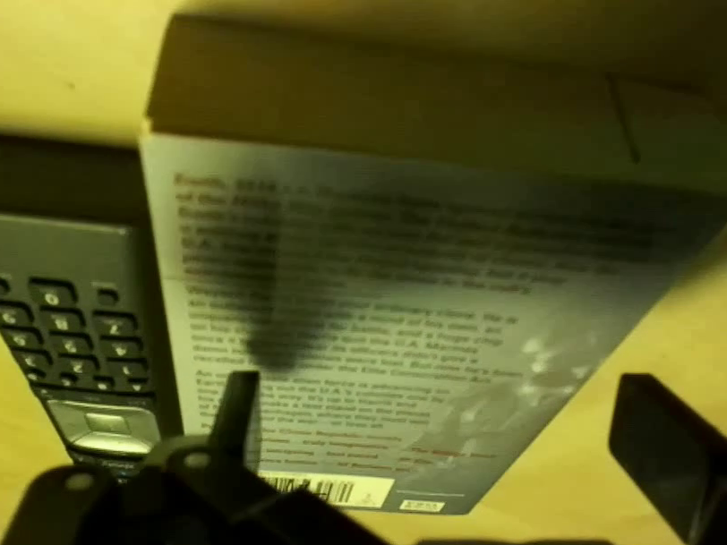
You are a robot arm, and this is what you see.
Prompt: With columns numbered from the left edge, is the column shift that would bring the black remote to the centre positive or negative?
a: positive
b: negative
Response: a

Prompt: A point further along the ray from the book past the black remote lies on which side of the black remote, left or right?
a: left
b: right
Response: a

